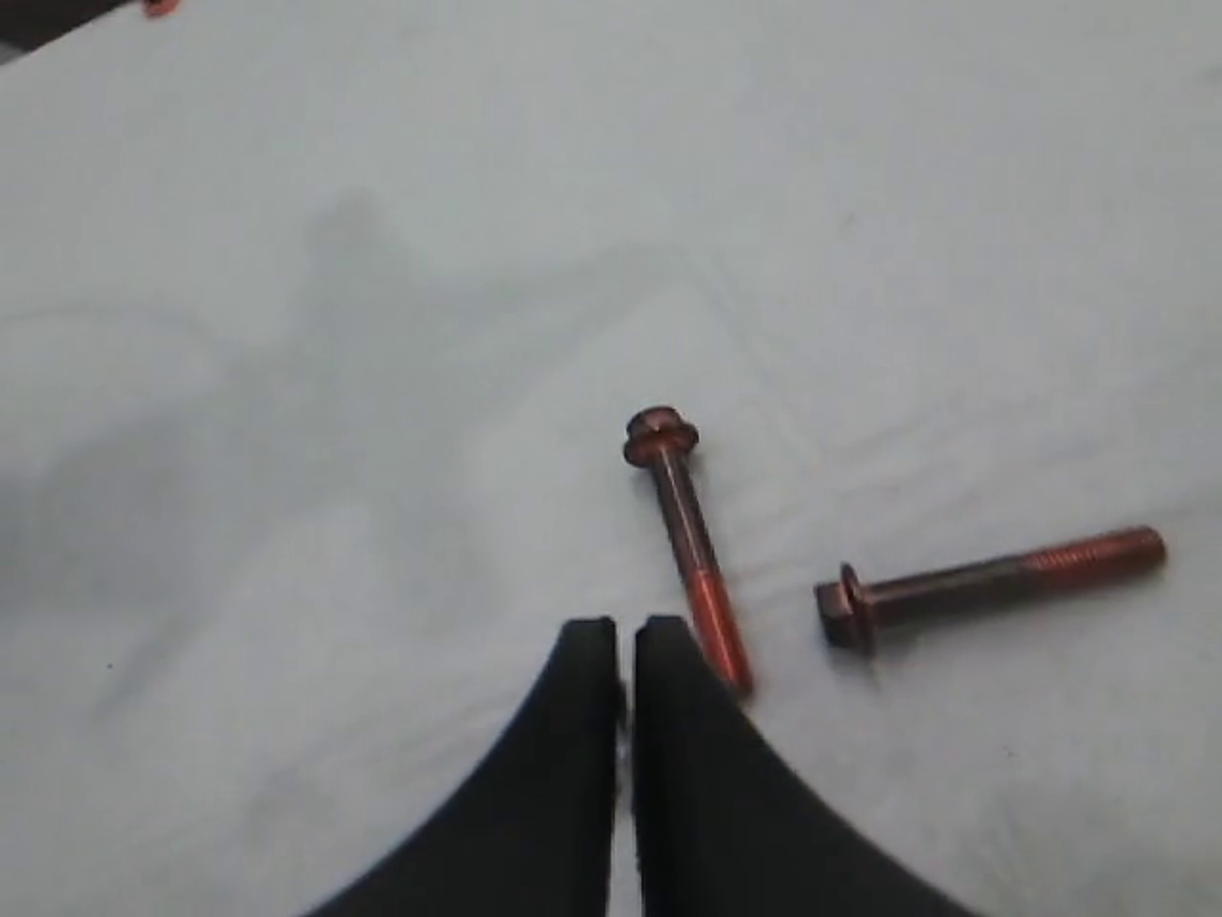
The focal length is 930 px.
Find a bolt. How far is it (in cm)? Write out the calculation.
Location: (854, 610)
Edges: (820, 613), (1146, 572)
Size in pixels = √((1146 - 820)² + (613 - 572)²) = 329 px
Real size ≈ 6.7 cm
Distance = focal length × real size / size in pixels = 930 × 6.7 / 329 = 18.9 cm
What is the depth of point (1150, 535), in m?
0.194
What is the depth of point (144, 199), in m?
0.365
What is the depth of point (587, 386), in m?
0.260
